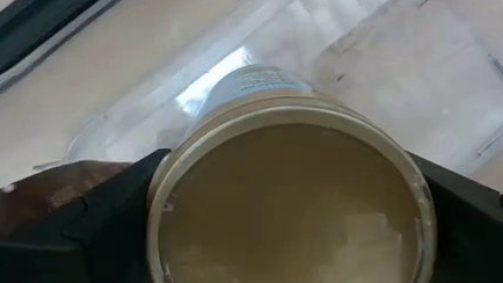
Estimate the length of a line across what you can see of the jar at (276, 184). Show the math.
Real size ~ 5.6 cm
Endpoints: (151, 184), (427, 184)
Apparent size = 427 - 151 = 276 px
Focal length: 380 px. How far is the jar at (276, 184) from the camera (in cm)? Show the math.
Depth = focal length * real size / apparent size = 380 * 5.6 / 276 = 7.7 cm
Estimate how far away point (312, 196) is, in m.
0.076
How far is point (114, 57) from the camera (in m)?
0.205
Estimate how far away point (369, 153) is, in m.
0.075
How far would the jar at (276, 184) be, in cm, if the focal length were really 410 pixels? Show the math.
Depth = focal length * real size / apparent size = 410 * 5.6 / 276 = 8.3 cm
